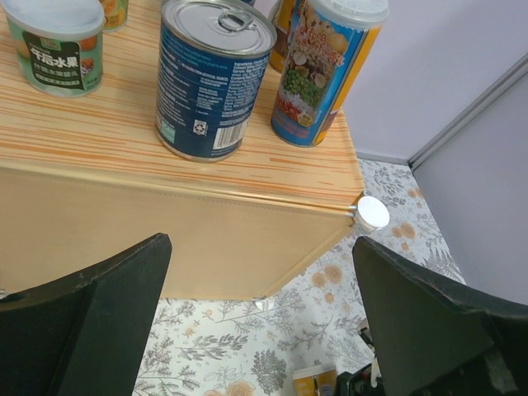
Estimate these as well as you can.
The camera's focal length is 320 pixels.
- Suppose I flip the picture like a mirror. Where does the yellow can located at (116, 24) land relative to the blue soup can located at (217, 43): right or left?
= right
- Suppose a tracker confused the two and placed the blue soup can located at (217, 43) at the yellow can located at (116, 24)'s location. In the image, is its error toward the right or left?
= left
- If both were the same real size, which would look smaller in the photo: the blue soup can located at (217, 43) or the yellow can located at (116, 24)?
= the yellow can
